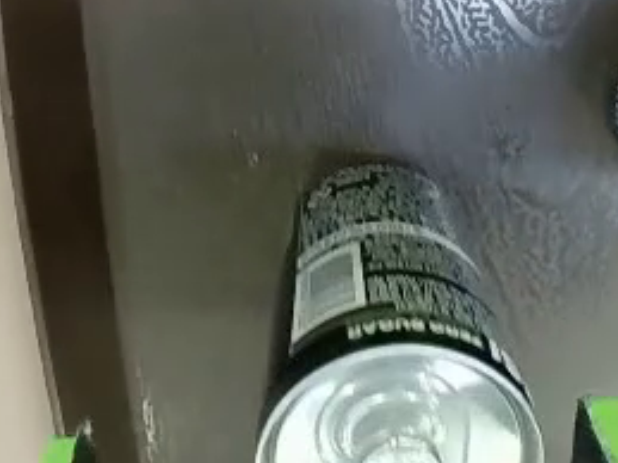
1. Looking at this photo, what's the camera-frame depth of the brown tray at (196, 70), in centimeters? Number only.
24.3
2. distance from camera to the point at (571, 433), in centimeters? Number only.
28.9
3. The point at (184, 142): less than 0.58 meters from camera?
yes
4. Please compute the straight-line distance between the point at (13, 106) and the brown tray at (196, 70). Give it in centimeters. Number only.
5.4
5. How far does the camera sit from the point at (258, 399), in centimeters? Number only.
28.2
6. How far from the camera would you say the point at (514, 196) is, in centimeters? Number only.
25.7
